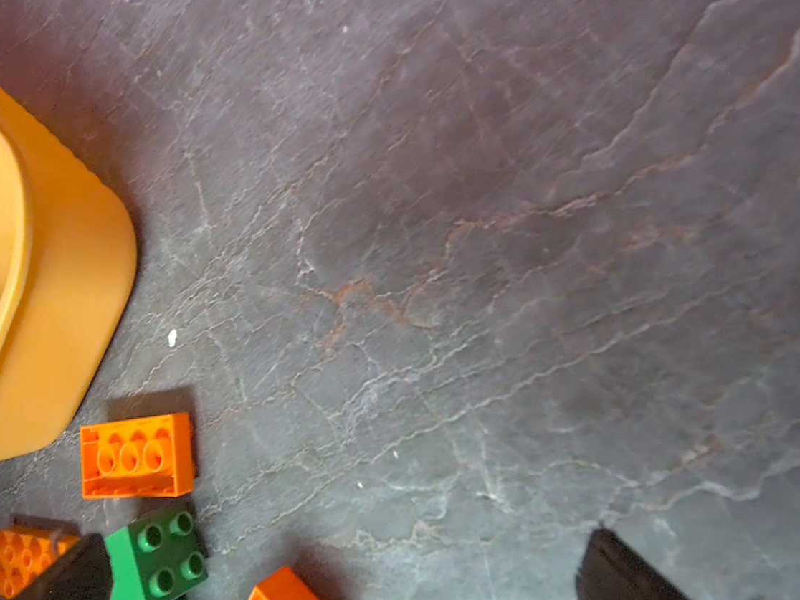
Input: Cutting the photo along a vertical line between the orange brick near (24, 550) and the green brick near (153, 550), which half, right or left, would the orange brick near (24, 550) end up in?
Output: left
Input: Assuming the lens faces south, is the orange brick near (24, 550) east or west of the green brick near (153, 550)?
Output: east
